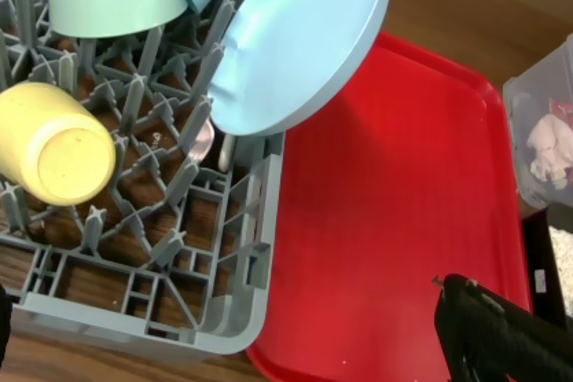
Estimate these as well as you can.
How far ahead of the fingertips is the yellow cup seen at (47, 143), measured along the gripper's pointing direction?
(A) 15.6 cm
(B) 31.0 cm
A
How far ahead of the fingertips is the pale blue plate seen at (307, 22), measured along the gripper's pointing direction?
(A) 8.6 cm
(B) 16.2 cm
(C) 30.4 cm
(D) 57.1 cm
C
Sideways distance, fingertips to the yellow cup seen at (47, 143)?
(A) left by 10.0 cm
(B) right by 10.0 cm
A
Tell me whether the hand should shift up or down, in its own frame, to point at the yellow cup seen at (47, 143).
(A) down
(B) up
A
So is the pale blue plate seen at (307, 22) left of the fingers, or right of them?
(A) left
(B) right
B
